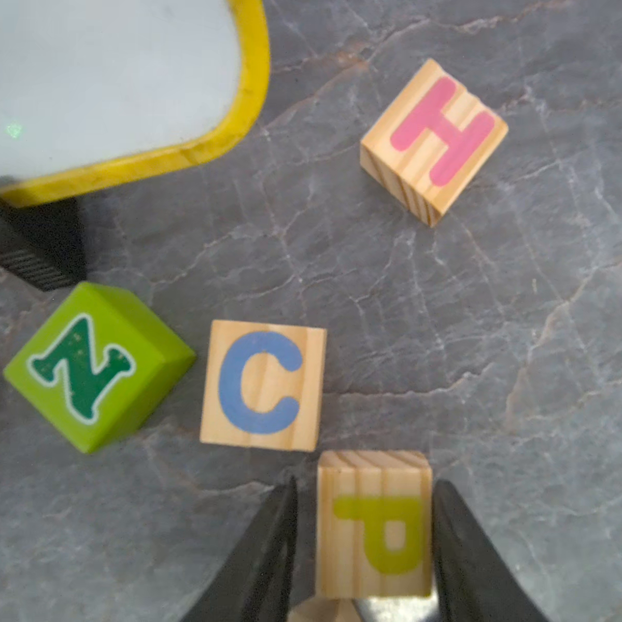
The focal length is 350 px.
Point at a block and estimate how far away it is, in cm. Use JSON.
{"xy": [435, 135], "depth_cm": 9.5}
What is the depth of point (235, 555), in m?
0.069
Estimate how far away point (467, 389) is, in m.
0.105
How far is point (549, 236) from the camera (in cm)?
10.8
